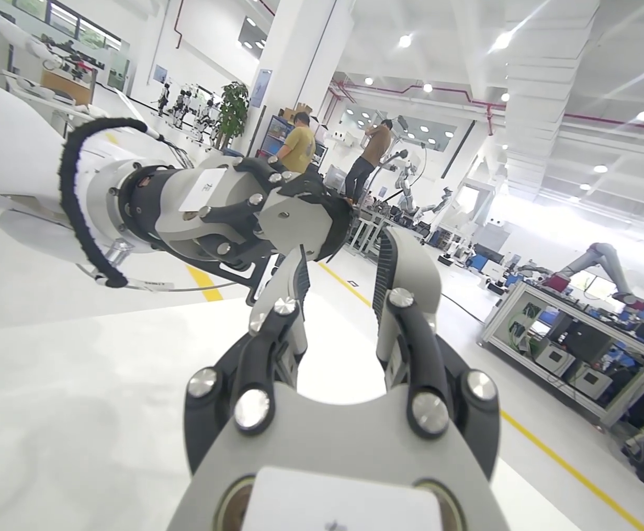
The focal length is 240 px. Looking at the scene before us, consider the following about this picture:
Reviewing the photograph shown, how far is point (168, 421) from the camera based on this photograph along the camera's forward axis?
0.971 ft

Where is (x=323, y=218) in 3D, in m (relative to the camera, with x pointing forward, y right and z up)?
(0.129, 0.001, 0.026)

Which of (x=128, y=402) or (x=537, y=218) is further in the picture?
(x=537, y=218)

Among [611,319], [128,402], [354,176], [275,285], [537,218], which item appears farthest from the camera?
[537,218]

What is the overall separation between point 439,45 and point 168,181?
6191mm

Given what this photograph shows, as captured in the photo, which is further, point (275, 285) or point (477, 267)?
point (477, 267)

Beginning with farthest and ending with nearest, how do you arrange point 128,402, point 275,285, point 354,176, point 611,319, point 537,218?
point 537,218
point 354,176
point 611,319
point 128,402
point 275,285

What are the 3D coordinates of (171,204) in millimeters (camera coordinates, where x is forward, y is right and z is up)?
(160, -98, 41)

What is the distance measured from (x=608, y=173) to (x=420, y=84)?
15.555 ft

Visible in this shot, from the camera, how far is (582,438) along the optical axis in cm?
184.0

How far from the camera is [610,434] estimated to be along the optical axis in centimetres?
206.9

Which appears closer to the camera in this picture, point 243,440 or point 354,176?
point 243,440

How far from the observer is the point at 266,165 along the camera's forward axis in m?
0.15

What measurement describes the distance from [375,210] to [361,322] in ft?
8.46

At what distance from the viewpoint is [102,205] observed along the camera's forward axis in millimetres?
169

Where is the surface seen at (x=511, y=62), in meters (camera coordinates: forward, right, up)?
(3.195, 3.035, 3.247)

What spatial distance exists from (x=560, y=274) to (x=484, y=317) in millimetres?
1374

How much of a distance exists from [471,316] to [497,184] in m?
4.66

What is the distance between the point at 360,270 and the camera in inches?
135.26

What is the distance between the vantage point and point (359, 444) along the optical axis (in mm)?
55

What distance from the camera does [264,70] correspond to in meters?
4.13

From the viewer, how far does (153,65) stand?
18.806 feet

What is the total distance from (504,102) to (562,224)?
11.179 feet
